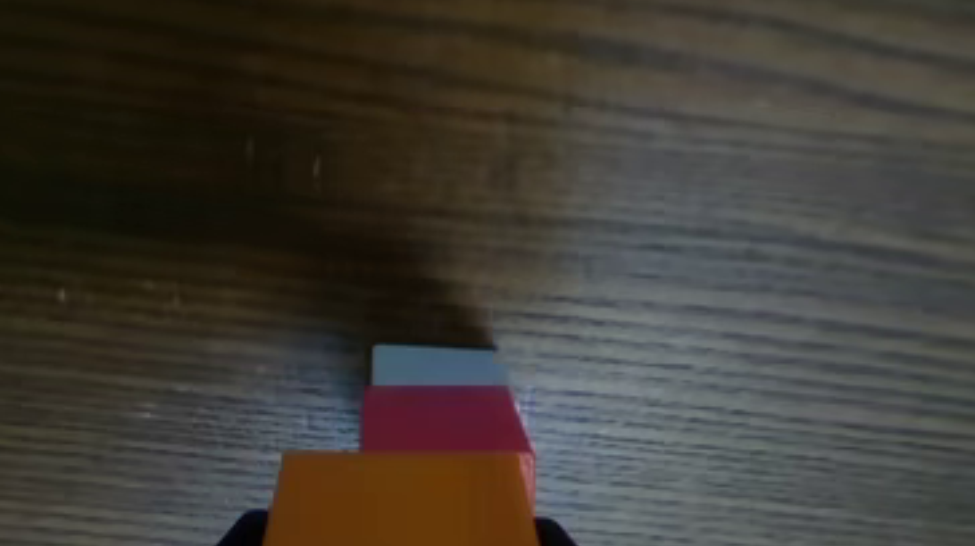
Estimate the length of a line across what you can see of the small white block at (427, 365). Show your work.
Actual span: about 2.6 cm
Endpoints: (370, 365), (502, 365)
Span in pixels = 502 - 370 = 132 px
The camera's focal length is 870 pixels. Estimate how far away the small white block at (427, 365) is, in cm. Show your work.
Distance from the camera = focal length * actual span / span in pixels = 870 * 2.6 / 132 = 17.1 cm
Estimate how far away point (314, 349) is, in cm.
17.7
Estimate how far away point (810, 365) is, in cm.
18.0
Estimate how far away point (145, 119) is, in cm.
16.6
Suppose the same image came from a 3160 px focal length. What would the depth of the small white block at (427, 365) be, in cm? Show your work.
Distance from the camera = focal length * actual span / span in pixels = 3160 * 2.6 / 132 = 62.2 cm
